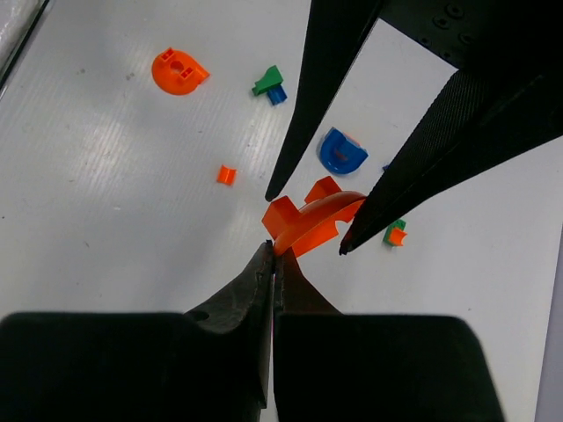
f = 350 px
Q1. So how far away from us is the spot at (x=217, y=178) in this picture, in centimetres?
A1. approximately 34.9 cm

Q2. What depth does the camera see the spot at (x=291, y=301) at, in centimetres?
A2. approximately 8.4 cm

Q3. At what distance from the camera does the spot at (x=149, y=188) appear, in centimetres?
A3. approximately 32.9 cm

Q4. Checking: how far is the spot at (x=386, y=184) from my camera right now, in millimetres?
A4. approximately 121 mm

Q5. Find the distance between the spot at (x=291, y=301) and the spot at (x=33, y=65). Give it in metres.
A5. approximately 0.355 m

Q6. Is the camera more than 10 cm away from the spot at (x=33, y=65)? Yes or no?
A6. yes

